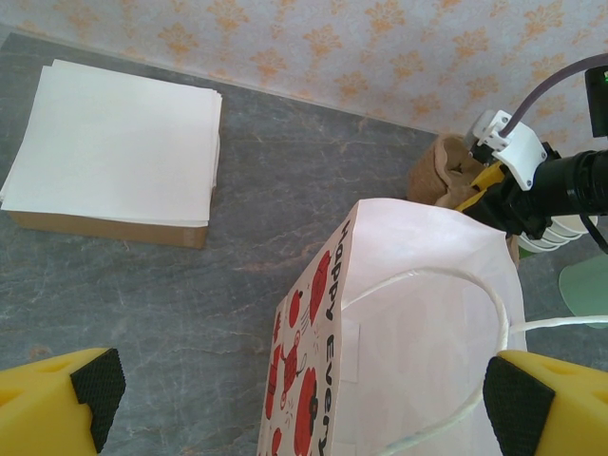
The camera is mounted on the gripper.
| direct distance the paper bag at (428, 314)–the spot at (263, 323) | 20.3 centimetres |
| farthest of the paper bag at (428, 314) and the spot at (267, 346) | the spot at (267, 346) |
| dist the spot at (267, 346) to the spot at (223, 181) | 23.0 centimetres |
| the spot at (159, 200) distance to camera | 41.6 centimetres |
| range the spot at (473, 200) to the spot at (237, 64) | 42.0 centimetres |
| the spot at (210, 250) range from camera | 47.1 centimetres |
